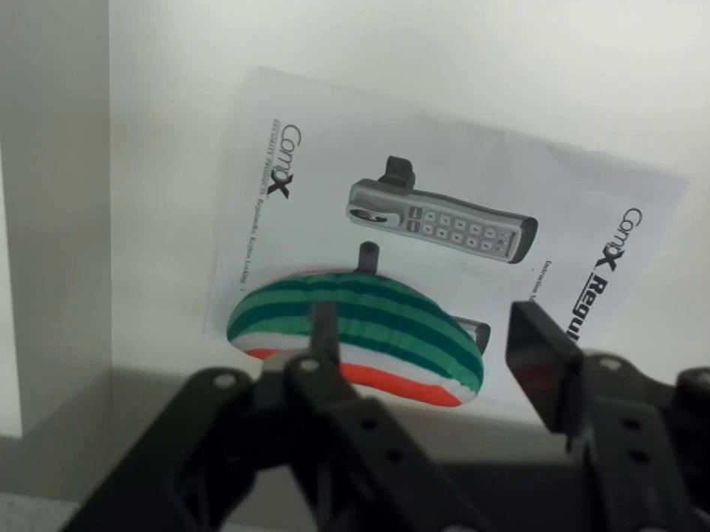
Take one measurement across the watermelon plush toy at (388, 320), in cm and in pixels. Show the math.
Actual size ≈ 11.5 cm
Edges: (261, 287), (479, 344)
Size in pixels = √((479 − 261)² + (344 − 287)²) = 225 px
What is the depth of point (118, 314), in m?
0.317
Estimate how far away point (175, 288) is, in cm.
30.8
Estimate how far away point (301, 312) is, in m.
0.259
